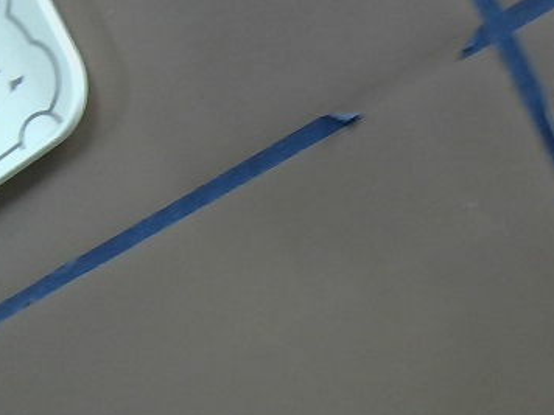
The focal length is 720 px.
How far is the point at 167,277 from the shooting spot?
387mm

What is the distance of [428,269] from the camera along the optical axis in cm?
32.8

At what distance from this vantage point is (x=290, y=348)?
36.0 cm

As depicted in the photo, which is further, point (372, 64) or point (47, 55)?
point (47, 55)

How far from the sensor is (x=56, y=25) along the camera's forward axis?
400 mm

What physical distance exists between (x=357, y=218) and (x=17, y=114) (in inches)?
7.97

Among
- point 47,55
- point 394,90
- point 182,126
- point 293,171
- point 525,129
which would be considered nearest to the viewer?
point 525,129

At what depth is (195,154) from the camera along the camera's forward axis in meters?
0.376

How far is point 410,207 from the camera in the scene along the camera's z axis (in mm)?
331

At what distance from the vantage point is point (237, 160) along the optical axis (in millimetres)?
366

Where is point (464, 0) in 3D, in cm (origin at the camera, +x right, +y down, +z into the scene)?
(8.2, -9.1, 31.6)

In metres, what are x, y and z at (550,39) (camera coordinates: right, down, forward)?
(0.116, -0.072, 0.302)

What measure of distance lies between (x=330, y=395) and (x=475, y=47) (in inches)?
7.05

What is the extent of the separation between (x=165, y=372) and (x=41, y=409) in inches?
3.52

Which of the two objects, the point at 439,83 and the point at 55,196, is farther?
the point at 55,196

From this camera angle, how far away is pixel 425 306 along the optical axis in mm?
330

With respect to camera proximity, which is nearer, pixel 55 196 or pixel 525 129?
pixel 525 129

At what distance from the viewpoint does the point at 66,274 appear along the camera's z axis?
0.414 metres

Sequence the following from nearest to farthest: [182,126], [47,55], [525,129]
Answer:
[525,129]
[182,126]
[47,55]

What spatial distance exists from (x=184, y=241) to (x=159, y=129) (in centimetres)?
5.9

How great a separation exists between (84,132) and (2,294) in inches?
4.37

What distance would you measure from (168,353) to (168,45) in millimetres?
160

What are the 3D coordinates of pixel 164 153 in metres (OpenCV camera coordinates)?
(-0.058, -0.028, 0.383)
